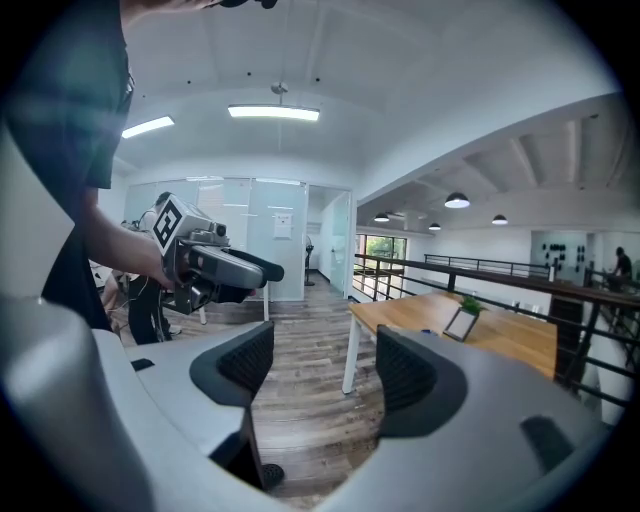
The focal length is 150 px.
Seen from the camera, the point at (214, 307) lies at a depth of 218.5 centimeters.
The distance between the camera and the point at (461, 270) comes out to 108.2 centimeters.
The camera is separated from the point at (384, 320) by 71.0 centimeters.
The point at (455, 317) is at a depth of 53.8 centimeters.
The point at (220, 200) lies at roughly 243.2 centimeters from the camera.
